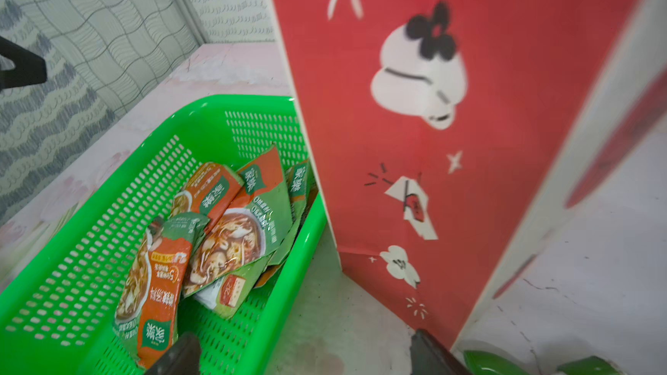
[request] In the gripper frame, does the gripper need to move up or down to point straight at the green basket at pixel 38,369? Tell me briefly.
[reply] Go down.
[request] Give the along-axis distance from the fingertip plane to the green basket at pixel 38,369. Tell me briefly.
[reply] Around 8.8 cm forward.
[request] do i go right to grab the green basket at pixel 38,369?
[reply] no
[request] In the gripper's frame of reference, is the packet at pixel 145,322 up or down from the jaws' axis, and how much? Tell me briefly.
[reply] Move 13.1 cm down.
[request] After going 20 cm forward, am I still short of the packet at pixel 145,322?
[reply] no
